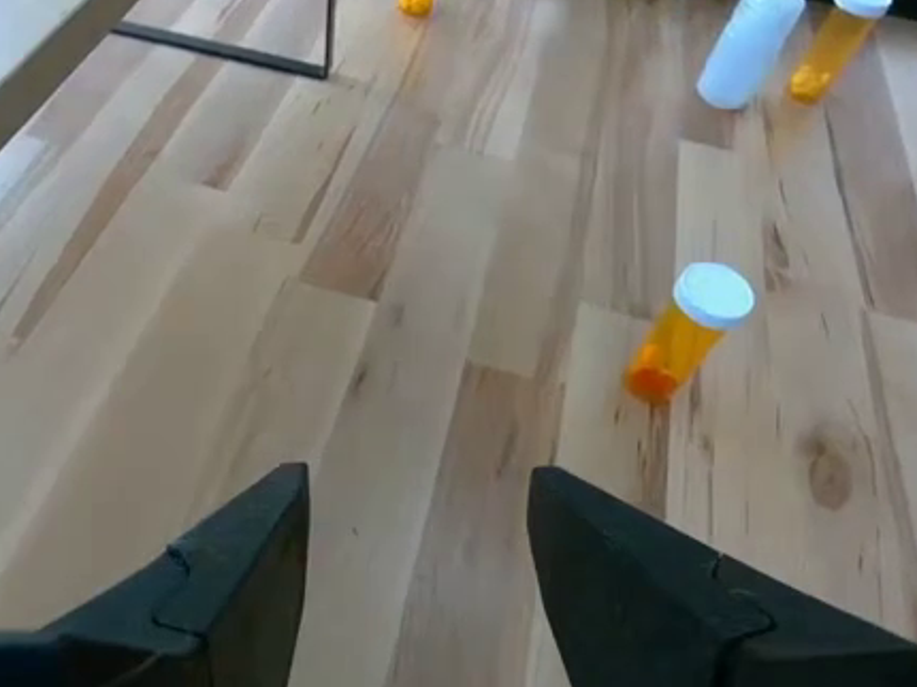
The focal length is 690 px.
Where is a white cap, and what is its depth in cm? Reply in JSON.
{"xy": [713, 295], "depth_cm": 24.6}
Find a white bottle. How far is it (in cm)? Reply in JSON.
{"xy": [745, 75], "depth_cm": 39.5}
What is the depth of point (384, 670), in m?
0.226
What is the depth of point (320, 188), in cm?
34.9
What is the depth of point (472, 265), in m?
0.327
